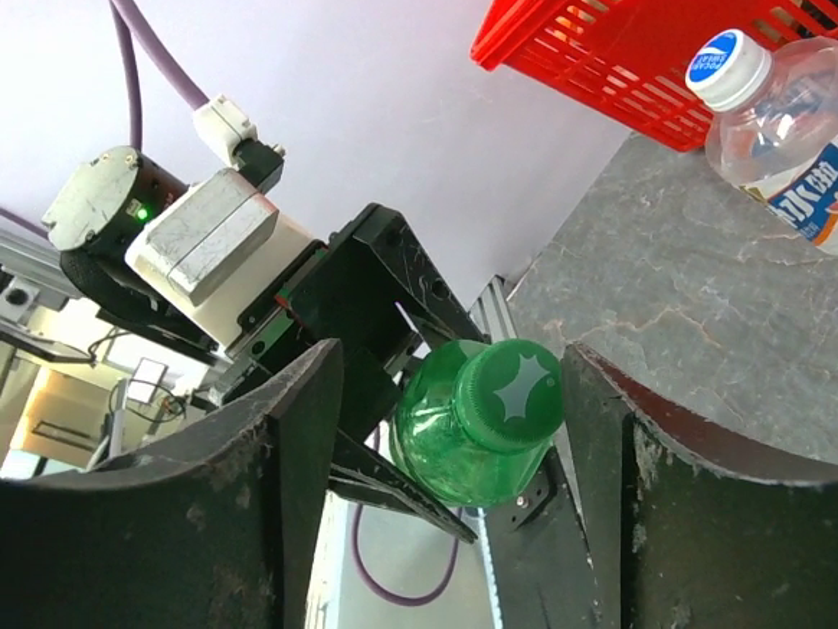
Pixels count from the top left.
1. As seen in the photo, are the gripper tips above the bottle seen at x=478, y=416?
Yes.
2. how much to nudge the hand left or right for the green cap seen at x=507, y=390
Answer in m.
Right 0.015 metres.
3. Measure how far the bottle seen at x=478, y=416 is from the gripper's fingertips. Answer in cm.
Roughly 1.9 centimetres.
